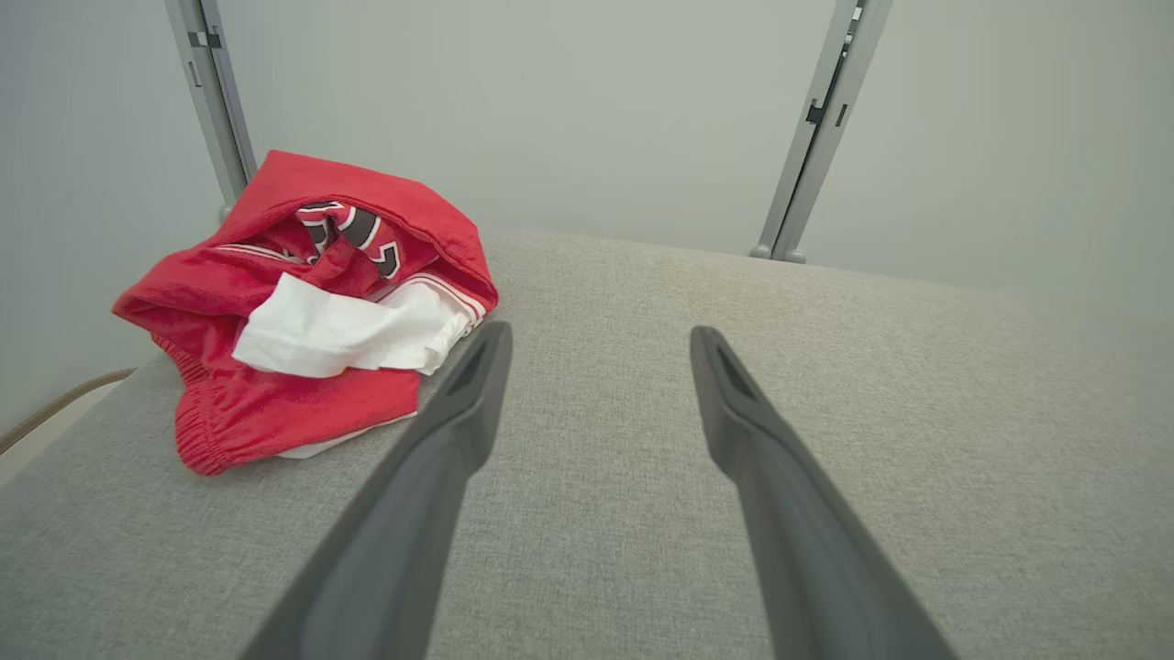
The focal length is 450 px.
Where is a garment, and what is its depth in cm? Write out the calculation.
Location: (282, 282)
Endpoints: (177, 441), (435, 192)
Apparent size = √((435 - 177)² + (441 - 192)²) = 359 px
True size ≈ 19.6 cm
Depth = focal length × true size / apparent size = 450 × 19.6 / 359 = 24.6 cm
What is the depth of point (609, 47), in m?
0.688
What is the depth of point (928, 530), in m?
0.228
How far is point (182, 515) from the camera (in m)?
0.202
